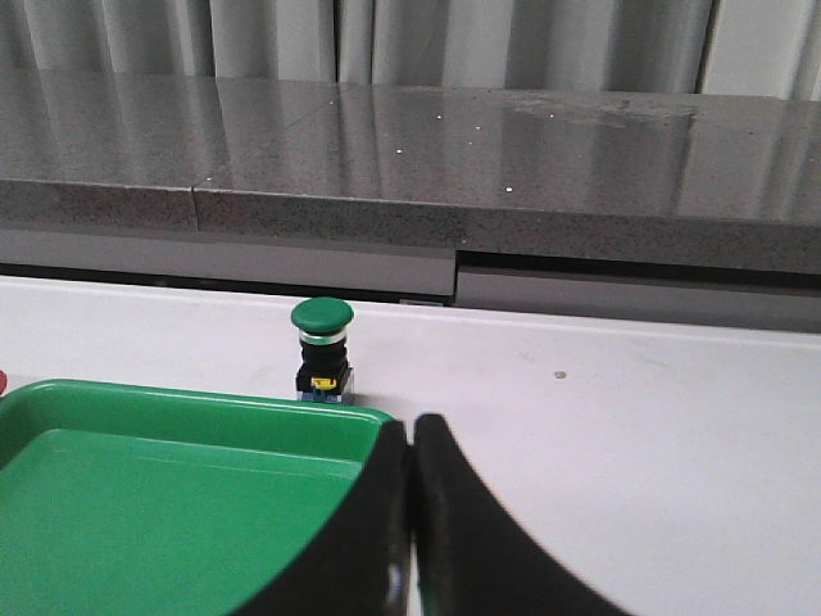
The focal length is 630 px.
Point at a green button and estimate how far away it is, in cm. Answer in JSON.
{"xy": [321, 315], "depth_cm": 38.7}
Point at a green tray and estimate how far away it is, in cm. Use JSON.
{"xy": [152, 501], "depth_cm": 35.0}
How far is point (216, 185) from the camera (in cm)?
54.8
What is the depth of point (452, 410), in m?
0.430
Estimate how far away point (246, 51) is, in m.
1.171
